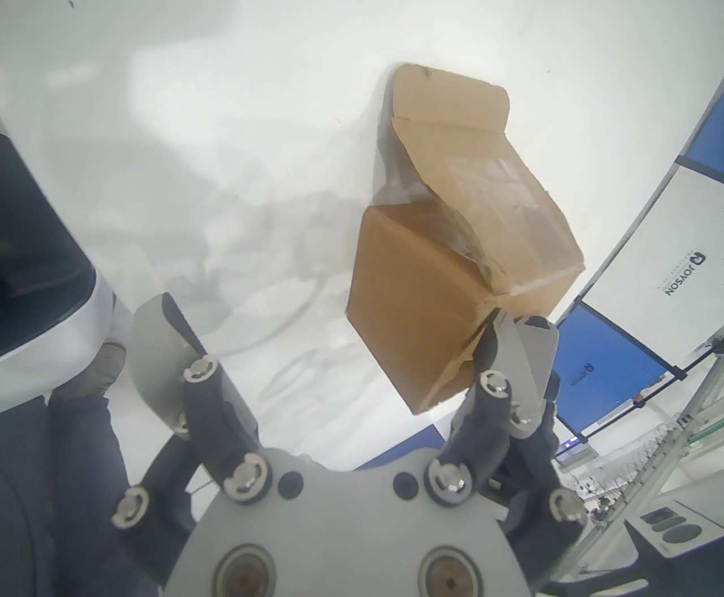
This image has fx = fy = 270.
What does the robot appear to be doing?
It seems to be handling a cardboard box, with one finger right at the box's edge.

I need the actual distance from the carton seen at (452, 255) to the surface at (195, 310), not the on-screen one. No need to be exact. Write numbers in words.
twelve centimetres

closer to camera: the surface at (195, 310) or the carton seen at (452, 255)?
the carton seen at (452, 255)

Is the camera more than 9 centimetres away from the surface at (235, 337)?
yes

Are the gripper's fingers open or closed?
The gripper is open, with its two fingers spread well apart.

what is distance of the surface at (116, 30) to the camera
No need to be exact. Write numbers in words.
six centimetres

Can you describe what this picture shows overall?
A two-fingered gripper reaches in from the bottom of the view, with a brown cardboard box with a raised flap just beyond it against a white surface. Blue and white panels, some marked JOYSON, and some equipment are on the right. A dark, white-edged object and what looks like part of a person in dark clothing are on the left.

